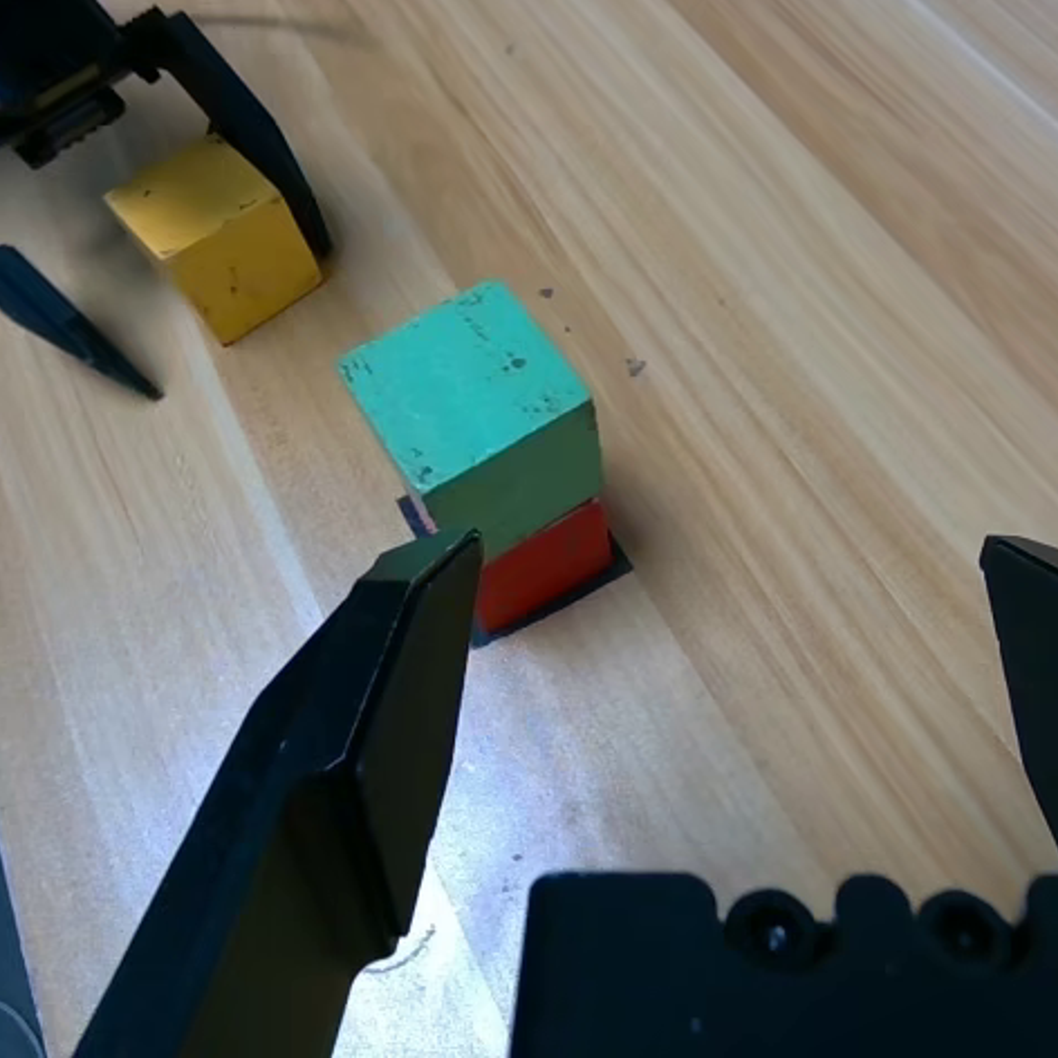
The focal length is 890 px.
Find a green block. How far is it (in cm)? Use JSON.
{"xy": [483, 418], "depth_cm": 17.8}
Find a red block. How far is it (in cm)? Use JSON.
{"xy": [568, 552], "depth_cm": 22.6}
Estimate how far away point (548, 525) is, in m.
0.208
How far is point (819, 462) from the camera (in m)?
0.262
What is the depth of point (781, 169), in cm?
31.9
